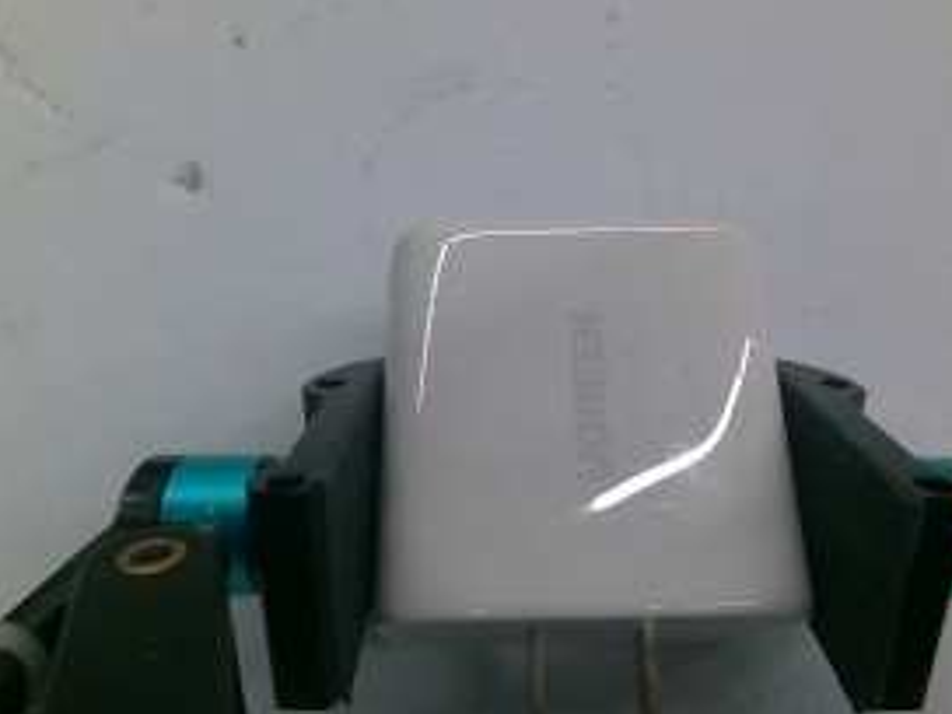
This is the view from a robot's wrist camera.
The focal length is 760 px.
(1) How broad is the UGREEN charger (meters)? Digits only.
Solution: 0.042
